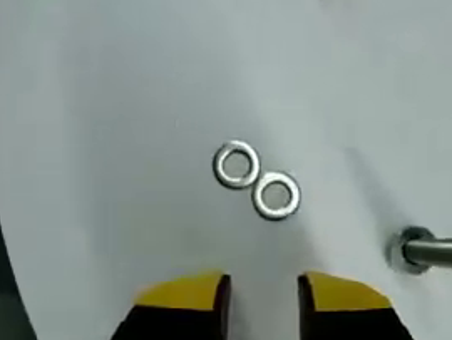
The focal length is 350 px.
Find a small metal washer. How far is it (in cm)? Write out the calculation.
Position in the image: (270, 178)
Endpoints: (255, 186), (297, 207)
Span in the image = √((297 - 255)² + (207 - 186)²) = 47 px
Physical span ≈ 1.9 cm
Depth = focal length · physical span / span in the image = 350 · 1.9 / 47 = 14.1 cm
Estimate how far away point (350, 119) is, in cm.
14.6
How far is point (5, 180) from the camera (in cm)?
14.7
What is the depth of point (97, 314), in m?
0.126
